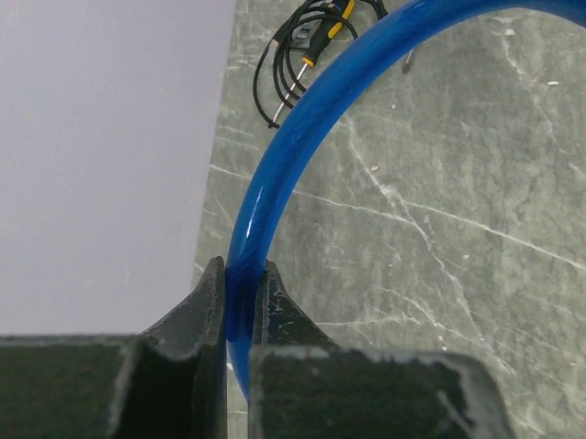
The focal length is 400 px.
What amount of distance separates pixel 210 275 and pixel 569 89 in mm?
425

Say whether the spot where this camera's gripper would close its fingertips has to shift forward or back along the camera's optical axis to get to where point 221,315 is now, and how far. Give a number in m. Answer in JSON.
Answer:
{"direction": "back", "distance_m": 0.057}

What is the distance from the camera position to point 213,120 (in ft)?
1.99

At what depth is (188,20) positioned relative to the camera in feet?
1.82

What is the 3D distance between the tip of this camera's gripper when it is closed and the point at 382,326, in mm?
319

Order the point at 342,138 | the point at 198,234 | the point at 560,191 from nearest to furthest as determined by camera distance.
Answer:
the point at 560,191 → the point at 342,138 → the point at 198,234

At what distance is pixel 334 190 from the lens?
49.0 centimetres

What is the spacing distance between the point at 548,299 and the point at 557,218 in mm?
75

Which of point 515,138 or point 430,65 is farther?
point 430,65

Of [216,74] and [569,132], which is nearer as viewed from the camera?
[569,132]

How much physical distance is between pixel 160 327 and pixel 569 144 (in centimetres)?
42.7

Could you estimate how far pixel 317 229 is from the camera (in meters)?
0.49

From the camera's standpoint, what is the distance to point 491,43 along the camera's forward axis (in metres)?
0.44

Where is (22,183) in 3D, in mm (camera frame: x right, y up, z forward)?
(-269, 36, 373)

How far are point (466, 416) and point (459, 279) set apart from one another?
40.6cm

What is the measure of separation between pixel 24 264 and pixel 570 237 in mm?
520

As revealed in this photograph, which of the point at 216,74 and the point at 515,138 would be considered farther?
the point at 216,74

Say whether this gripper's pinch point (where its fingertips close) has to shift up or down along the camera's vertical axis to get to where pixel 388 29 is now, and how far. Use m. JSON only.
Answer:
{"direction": "up", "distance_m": 0.070}

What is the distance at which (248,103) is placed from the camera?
1.916 feet

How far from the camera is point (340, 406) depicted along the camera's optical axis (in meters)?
0.03

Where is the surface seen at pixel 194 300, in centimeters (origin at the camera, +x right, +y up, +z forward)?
(-2.5, -2.1, 9.9)

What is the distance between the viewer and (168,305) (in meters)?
0.54

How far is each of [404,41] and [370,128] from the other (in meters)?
0.39

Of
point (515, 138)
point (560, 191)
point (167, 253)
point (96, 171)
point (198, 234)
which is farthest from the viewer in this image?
point (198, 234)

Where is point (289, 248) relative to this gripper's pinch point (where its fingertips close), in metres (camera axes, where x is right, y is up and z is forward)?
(0.012, -0.018, 0.355)

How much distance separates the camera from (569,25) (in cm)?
40.7

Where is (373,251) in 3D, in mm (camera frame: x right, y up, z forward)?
(89, -37, 453)
